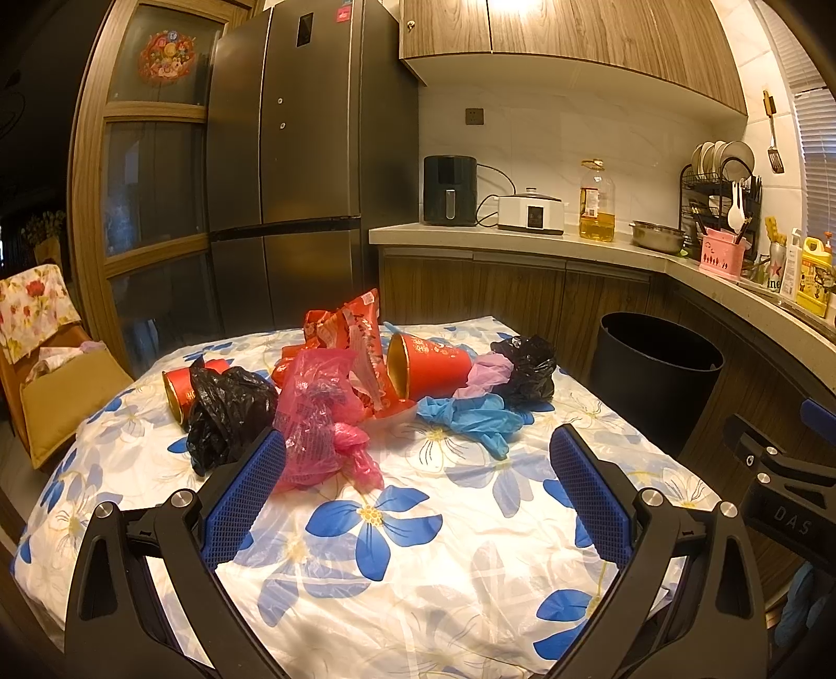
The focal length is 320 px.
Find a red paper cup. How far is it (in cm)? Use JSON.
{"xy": [422, 369], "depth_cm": 33.5}
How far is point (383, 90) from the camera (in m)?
0.905
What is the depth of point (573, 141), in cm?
113.8
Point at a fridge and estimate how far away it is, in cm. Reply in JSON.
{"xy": [312, 133], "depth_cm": 81.3}
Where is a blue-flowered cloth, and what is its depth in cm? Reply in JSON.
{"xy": [465, 569], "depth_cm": 18.6}
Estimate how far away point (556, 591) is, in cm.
15.9
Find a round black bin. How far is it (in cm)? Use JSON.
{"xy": [654, 371], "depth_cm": 32.0}
